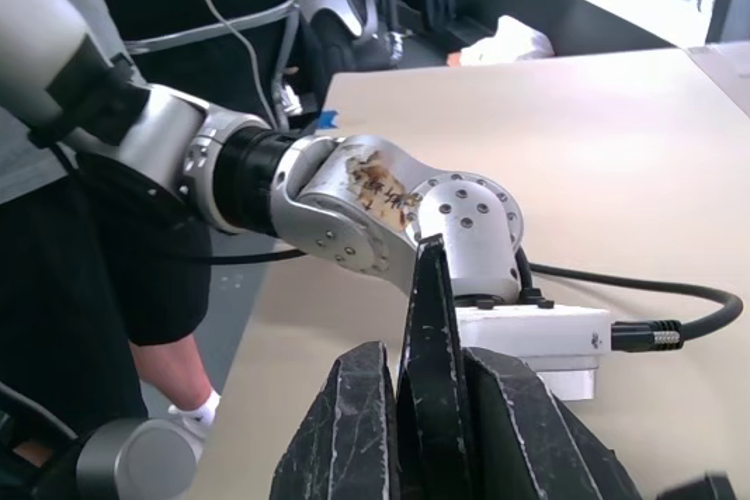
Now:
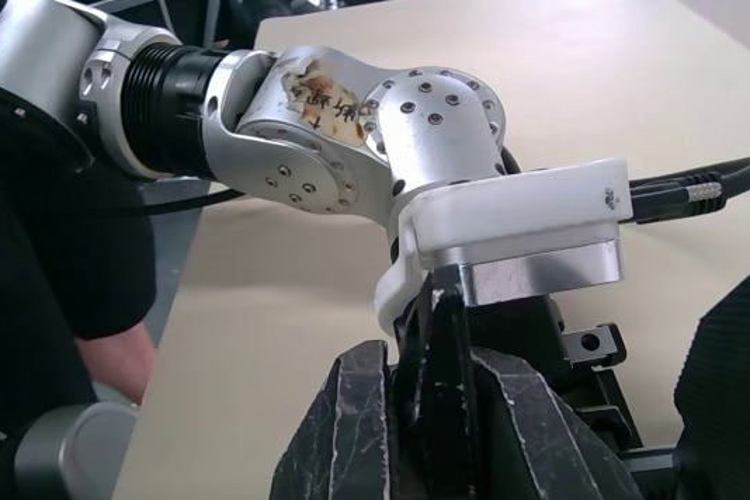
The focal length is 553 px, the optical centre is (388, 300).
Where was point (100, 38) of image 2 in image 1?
[202, 124]
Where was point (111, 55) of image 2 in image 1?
[208, 141]
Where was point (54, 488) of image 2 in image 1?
[108, 492]
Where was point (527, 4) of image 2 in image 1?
[582, 85]
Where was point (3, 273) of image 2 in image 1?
[79, 284]
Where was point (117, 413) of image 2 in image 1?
[167, 431]
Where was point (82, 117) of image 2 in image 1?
[184, 188]
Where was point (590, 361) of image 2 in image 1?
hidden
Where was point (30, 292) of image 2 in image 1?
[99, 303]
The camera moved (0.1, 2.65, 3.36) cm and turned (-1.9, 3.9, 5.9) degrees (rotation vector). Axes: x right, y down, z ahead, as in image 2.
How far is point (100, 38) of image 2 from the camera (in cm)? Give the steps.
In image 1: (202, 124)
Lens distortion: small
Corrected for the turn = (202, 124) rotated by (1.9, -3.9, -5.9) degrees = (138, 121)
Shift in y = 121 - 38 = 83 px
Pixels from centre = 121 - 300 = -179 px
Depth = (focal length * move down - pixels from centre * move ahead) / shift = (553 * 2.65 - (-179) * 3.36) / 83 = (1465.45 - (-601.44)) / 83 = 2066.89 / 83 = 24.9 cm
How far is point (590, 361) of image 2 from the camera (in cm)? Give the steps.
In image 1: hidden, so can't triangulate
Depth: about 15.3 cm
